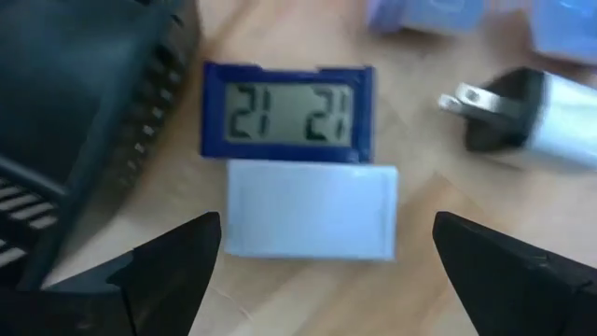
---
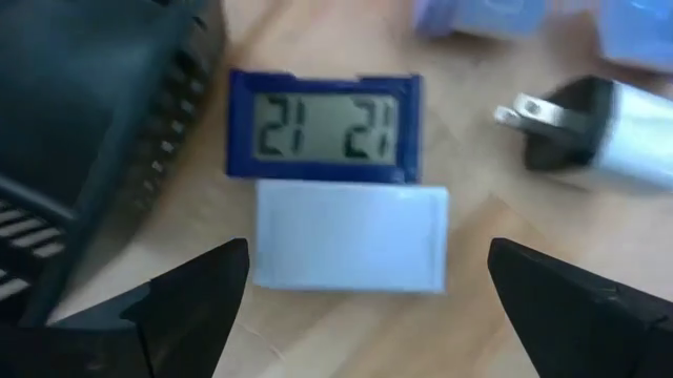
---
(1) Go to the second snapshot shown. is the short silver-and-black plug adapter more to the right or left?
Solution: right
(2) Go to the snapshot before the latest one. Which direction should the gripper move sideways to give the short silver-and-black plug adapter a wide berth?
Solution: left
